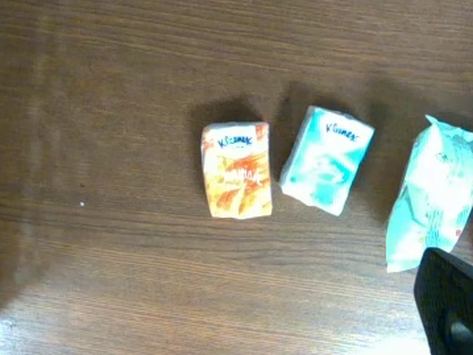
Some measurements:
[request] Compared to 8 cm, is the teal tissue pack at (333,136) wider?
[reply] No
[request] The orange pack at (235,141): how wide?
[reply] Approximately 5.3 cm
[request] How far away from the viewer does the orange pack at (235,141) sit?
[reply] Approximately 34.5 cm
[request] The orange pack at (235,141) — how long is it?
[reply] Approximately 7.8 cm
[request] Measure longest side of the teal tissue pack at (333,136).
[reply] Approximately 7.7 cm
